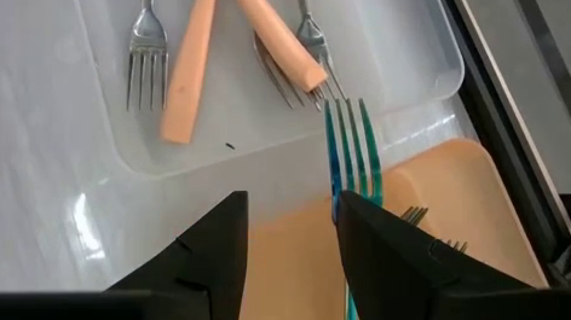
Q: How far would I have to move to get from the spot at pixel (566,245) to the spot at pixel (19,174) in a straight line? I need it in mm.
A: 355 millimetres
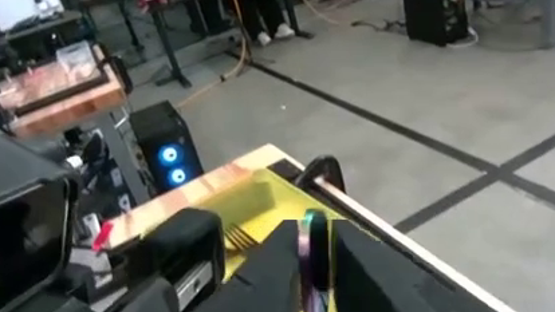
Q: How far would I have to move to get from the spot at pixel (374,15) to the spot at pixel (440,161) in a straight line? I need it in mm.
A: 2896 millimetres
